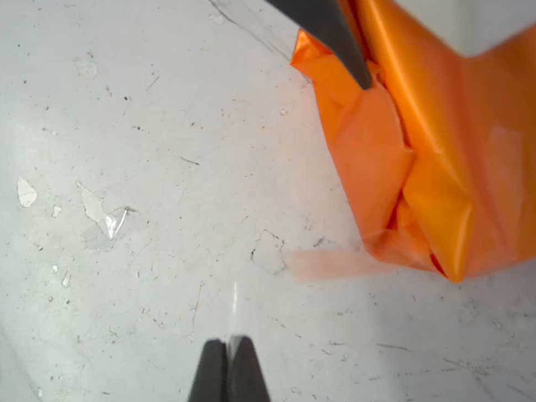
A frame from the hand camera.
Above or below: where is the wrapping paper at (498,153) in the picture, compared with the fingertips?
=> Above
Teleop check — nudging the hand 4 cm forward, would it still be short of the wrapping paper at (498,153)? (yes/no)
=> Yes
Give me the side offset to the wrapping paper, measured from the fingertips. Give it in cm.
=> Right by 11 cm
